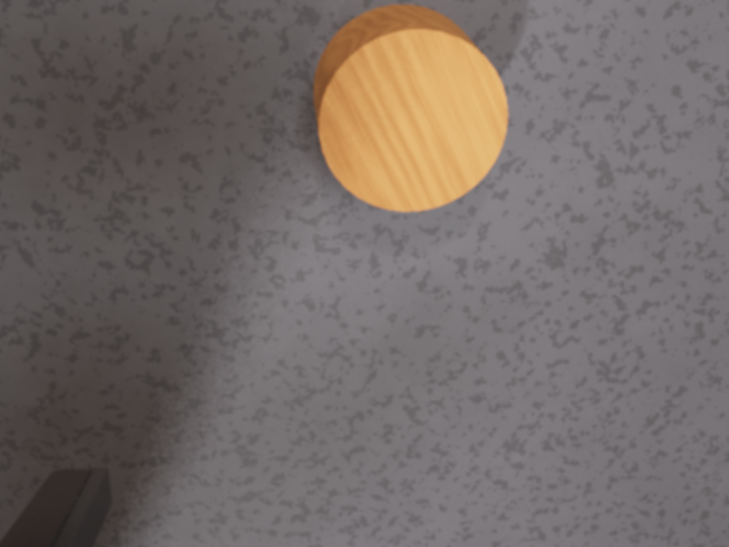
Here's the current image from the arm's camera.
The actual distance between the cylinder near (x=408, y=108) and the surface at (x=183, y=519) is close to 0.163 m.
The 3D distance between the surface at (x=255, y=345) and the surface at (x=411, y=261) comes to 0.053 m.
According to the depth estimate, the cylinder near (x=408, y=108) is 0.198 m from the camera.
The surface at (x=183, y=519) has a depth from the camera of 0.287 m.
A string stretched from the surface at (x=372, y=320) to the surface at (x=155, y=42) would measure 0.100 m.
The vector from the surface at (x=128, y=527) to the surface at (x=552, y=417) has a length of 0.143 m.
